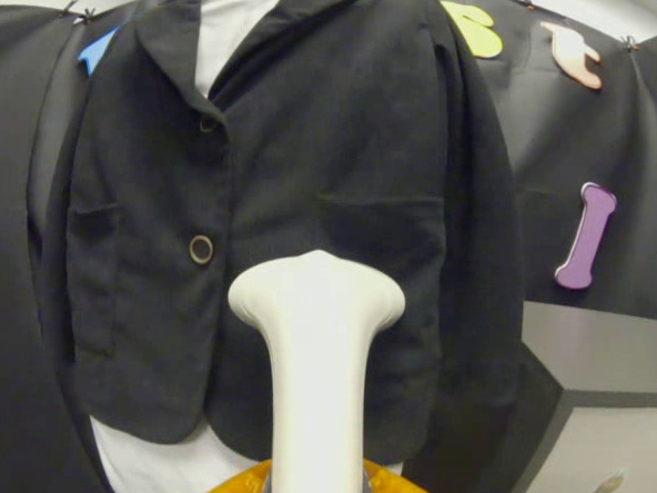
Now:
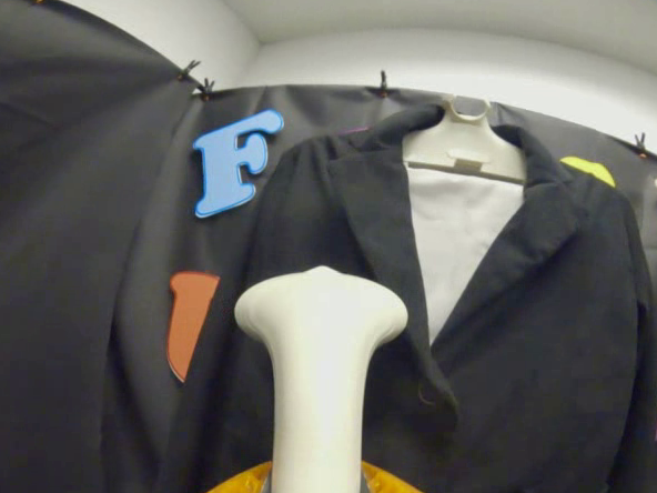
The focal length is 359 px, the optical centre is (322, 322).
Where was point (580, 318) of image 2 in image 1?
[352, 53]
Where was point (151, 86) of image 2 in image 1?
[34, 29]
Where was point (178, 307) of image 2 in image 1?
hidden
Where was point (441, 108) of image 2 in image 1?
out of view
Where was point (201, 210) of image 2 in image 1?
hidden
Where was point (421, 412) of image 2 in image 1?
[198, 139]
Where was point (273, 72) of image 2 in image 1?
out of view
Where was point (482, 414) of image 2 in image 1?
[252, 129]
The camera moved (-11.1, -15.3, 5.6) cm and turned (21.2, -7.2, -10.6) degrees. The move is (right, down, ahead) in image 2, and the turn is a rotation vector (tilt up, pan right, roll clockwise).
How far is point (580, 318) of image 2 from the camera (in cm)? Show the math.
Same point in image 1: (352, 53)
Lens distortion: too large to triangulate
Estimated depth: about 23.2 cm
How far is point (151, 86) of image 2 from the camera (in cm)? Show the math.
Same point in image 1: (34, 29)
Lens distortion: too large to triangulate
Estimated depth: about 65.9 cm
